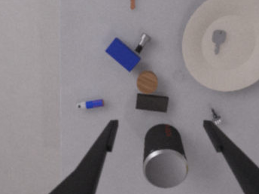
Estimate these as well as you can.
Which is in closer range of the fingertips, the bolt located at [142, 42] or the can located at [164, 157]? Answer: can
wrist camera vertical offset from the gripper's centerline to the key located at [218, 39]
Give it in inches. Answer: 1 up
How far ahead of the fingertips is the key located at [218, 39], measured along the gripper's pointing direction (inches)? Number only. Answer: 11
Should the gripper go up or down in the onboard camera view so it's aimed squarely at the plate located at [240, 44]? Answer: up
